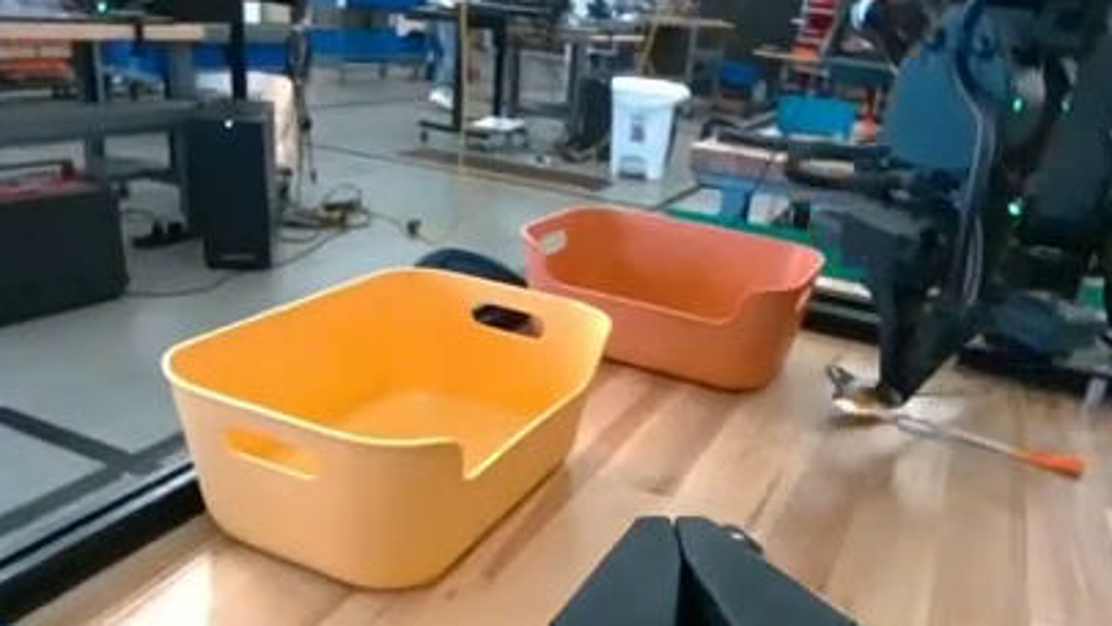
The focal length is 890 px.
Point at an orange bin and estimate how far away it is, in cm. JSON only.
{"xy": [704, 286], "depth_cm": 71.3}
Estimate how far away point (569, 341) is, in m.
0.52
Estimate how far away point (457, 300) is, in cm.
54.0
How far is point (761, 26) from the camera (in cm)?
459.0
